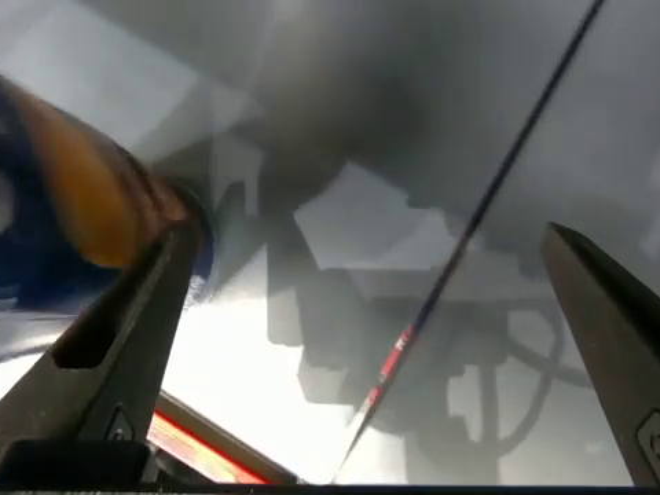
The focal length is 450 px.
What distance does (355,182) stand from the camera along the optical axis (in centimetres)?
18.9

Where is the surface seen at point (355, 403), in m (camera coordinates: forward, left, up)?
(0.175, -0.010, -0.061)

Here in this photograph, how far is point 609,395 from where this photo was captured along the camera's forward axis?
9.2 cm

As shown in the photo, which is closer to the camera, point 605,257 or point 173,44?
point 605,257

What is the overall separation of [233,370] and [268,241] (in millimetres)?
54

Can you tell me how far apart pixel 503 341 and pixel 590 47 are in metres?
0.135

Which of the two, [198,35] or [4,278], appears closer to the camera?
[4,278]

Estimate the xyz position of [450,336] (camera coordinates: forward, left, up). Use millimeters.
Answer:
(177, -48, -36)

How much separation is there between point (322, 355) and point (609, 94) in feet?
0.543

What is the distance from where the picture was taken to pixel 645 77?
190 millimetres

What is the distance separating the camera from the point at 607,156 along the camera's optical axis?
18.6cm

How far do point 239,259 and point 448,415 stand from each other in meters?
0.104

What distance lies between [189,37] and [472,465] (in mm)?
216

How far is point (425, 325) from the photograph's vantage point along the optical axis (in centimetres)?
17.9

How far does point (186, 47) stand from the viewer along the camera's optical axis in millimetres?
202

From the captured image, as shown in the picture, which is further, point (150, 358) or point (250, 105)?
point (250, 105)

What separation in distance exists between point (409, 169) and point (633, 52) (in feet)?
0.370

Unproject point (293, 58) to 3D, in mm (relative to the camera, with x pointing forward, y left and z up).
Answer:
(199, 16, 84)

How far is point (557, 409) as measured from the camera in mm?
171

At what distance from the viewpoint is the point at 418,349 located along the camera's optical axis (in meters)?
0.177

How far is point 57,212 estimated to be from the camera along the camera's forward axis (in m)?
0.098
